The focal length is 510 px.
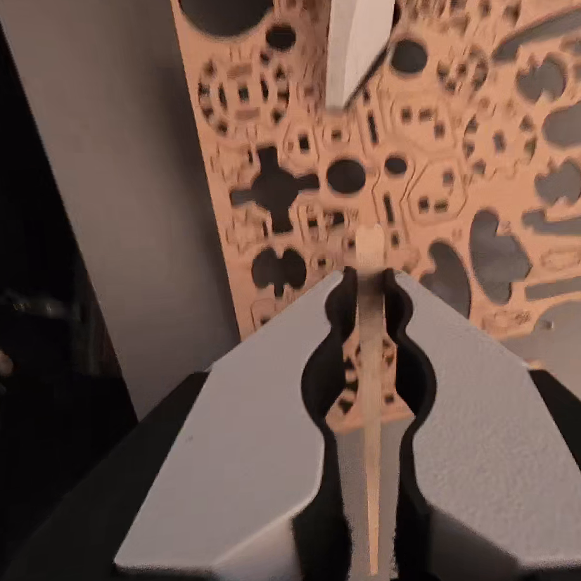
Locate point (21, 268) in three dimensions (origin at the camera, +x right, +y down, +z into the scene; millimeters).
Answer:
(-149, -10, 327)

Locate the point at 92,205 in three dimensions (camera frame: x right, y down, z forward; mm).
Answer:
(-67, -29, 199)

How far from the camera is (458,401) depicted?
0.274 feet

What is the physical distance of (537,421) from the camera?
3.04 inches

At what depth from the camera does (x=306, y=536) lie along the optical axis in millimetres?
69

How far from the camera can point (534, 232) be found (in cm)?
15.4

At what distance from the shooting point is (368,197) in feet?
0.540

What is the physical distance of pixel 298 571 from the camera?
0.233ft

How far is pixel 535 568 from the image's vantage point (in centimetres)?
5.7

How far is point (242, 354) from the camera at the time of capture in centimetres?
10.3

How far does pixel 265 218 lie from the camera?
17.4cm

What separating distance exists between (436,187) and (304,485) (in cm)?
11.6

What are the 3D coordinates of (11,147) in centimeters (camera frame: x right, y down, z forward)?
(-15.8, -8.2, 33.9)
